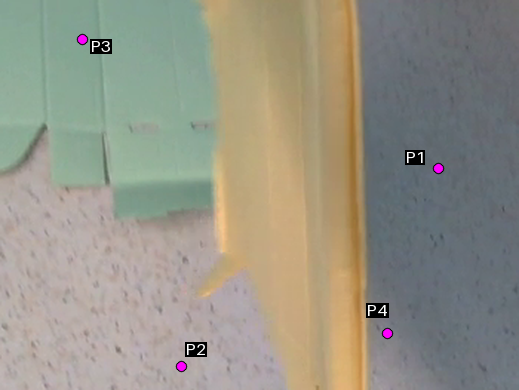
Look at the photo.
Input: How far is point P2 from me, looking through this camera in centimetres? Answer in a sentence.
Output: The camera is 39.5 cm from point P2.
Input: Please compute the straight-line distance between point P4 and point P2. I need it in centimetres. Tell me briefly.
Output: About 15.3 cm, straight-line.
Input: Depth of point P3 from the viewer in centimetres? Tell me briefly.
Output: Maybe 46.3 cm.
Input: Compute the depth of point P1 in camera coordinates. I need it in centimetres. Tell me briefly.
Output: Around 48.8 cm.
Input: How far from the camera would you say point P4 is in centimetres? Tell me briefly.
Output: Roughly 43.0 cm.
